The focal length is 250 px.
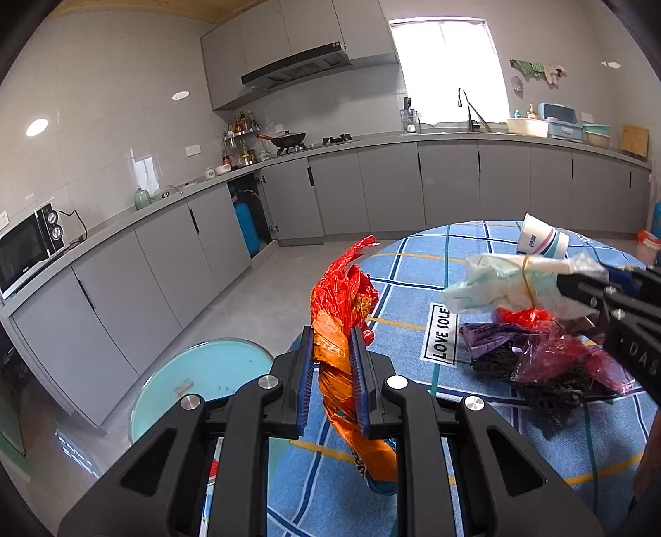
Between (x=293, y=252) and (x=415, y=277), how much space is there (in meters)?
1.829

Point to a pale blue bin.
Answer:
[198,372]

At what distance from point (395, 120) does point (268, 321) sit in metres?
1.934

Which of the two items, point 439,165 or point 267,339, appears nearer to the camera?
point 267,339

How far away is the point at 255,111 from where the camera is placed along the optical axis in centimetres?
221.8

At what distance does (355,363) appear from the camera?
90mm

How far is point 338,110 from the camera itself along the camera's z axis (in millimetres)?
2017

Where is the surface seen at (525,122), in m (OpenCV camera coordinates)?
(1.381, -1.060, 1.176)

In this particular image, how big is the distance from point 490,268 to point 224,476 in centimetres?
19.7

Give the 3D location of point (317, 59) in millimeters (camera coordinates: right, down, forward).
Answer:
(-107, -1670, 1491)

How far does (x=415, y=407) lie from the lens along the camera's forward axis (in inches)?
2.51

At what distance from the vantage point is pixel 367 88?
1.839 meters

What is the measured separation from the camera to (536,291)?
0.131m

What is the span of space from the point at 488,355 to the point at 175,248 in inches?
57.02

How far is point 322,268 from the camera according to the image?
177.4 centimetres

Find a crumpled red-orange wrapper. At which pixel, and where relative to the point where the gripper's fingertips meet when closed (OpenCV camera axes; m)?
(345, 310), offset (0.007, -0.016, -0.010)

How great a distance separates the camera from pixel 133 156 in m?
1.304

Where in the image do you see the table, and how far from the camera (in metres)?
(413, 264), 0.375 metres

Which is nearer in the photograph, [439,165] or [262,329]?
[262,329]

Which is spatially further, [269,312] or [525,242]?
[269,312]
